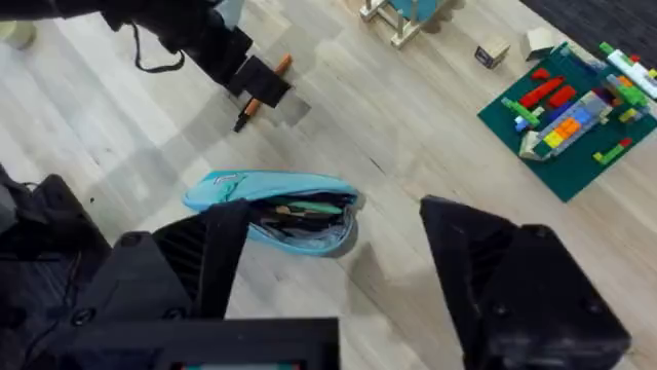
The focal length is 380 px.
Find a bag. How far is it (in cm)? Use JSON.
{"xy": [304, 204], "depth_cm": 50.1}
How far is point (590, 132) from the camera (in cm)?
49.1
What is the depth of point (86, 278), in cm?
56.6
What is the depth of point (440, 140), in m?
0.53
